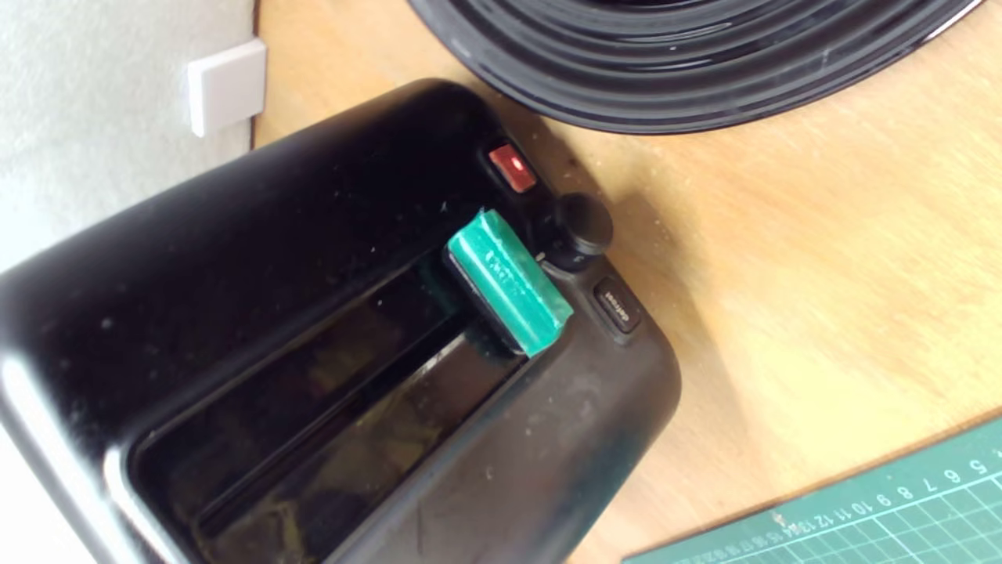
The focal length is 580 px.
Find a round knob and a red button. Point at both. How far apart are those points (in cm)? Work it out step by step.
Round knob: at (580, 226), depth ≈ 27.5 cm
Red button: at (513, 167), depth ≈ 29.0 cm
Offset in the image plane ≈ 4.4 cm
Depth offset = 29.0 - 27.5 = 1.5 cm
Distance = √(offset in the image plane² + depth offset²) = √(4.4² + 1.5²) = 4.6 cm
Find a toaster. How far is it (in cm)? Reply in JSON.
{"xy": [236, 258], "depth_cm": 20.5}
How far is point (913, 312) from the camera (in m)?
0.248
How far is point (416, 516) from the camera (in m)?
0.203
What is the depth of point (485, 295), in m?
0.244
